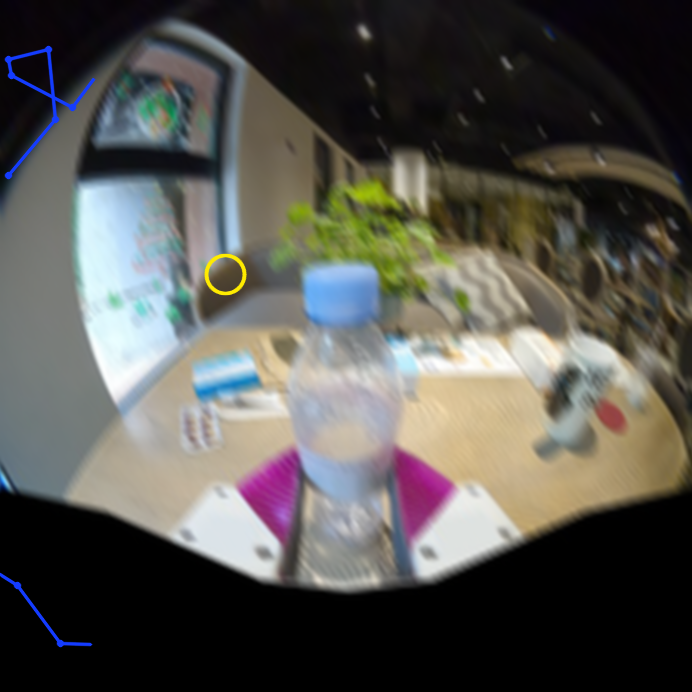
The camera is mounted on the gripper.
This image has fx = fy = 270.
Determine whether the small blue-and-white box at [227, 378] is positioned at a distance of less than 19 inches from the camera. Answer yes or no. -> yes
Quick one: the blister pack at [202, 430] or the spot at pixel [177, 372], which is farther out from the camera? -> the spot at pixel [177, 372]
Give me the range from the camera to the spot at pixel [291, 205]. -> 95.1 inches
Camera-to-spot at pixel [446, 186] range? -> 196.3 inches
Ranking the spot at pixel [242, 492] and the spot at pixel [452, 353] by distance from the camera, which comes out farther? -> the spot at pixel [452, 353]
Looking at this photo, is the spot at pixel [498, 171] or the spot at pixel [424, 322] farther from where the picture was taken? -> the spot at pixel [498, 171]
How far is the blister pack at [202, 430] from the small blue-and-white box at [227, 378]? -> 3.7 inches
